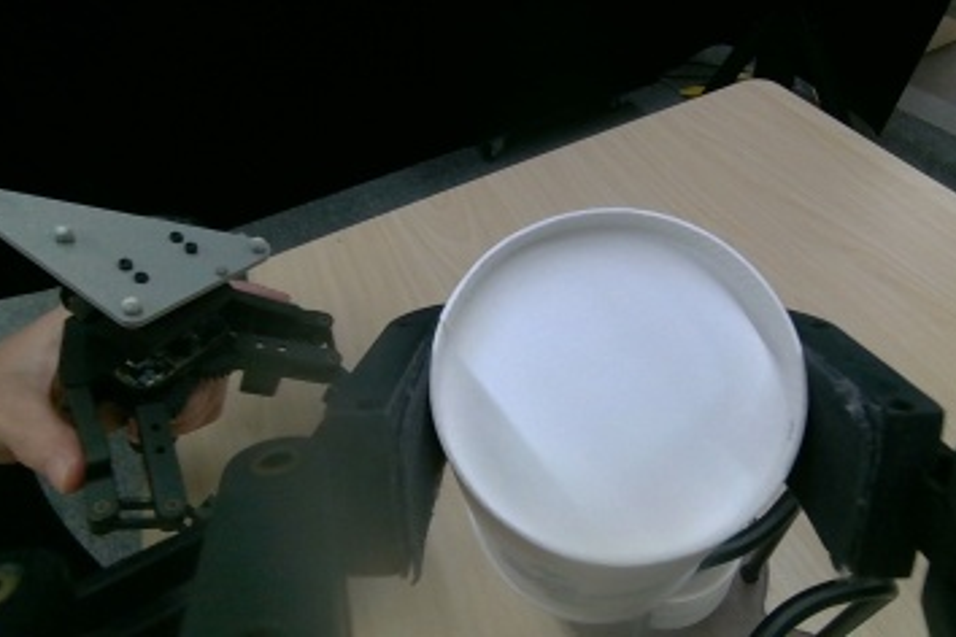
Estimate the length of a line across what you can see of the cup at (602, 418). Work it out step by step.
Actual size ≈ 5.0 cm
Edges: (433, 418), (806, 418)
Apparent size = 806 - 433 = 373 px
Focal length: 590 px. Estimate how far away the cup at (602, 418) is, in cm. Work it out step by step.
Distance from the camera = focal length * actual size / apparent size = 590 * 5.0 / 373 = 7.9 cm
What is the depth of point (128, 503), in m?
0.222
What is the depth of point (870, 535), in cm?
7.4
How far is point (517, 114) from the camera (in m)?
1.536
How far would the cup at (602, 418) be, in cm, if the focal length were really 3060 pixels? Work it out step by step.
Distance from the camera = focal length * actual size / apparent size = 3060 * 5.0 / 373 = 41.0 cm
